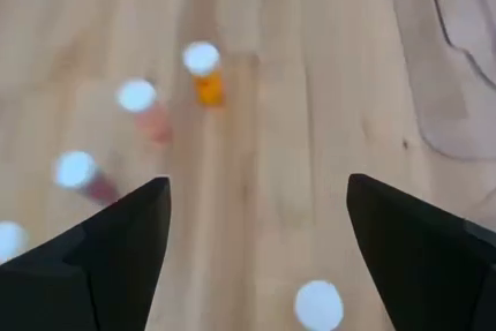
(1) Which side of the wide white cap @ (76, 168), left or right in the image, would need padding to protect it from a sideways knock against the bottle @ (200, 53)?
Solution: right
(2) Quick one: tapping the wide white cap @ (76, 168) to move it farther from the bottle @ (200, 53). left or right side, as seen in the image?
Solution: right
